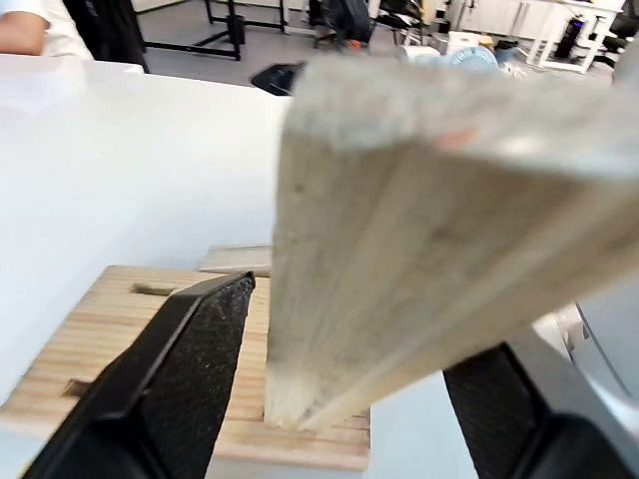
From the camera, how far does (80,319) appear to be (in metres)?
0.229

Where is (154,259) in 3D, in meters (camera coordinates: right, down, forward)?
(-0.181, 0.001, 0.311)

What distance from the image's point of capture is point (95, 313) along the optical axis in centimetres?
23.4

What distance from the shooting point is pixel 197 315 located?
2.58 inches

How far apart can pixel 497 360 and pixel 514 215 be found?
0.110 feet

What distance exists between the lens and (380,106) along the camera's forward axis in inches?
1.80

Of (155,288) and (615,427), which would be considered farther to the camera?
(155,288)

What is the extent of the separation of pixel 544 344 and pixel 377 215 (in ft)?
0.150

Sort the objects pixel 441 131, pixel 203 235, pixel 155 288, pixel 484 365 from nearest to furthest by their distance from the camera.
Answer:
pixel 441 131 → pixel 484 365 → pixel 155 288 → pixel 203 235

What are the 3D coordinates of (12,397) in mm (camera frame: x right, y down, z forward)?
(-203, 88, 189)

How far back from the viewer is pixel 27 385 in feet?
0.639

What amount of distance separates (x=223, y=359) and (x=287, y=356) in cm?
2.0

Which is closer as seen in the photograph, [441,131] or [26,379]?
[441,131]

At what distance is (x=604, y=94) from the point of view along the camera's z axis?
0.044m

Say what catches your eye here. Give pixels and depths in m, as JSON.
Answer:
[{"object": "leg", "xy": [420, 230], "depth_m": 0.049}]

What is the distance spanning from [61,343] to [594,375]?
412 millimetres

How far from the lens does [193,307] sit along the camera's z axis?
67mm

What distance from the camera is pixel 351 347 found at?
75mm
